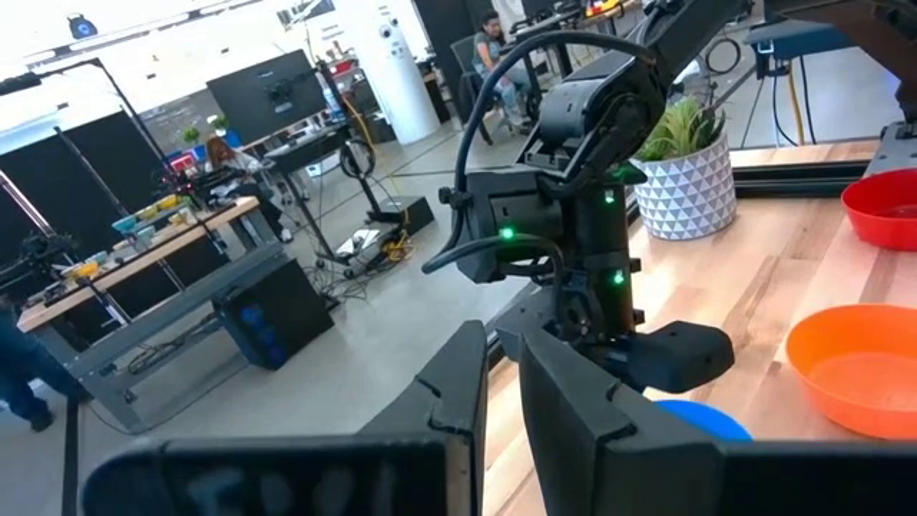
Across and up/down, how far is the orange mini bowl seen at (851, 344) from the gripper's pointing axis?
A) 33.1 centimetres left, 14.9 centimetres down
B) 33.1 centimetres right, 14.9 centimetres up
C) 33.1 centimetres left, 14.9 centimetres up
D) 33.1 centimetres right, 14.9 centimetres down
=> D
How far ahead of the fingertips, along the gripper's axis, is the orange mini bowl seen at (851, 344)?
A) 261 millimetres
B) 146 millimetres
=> A
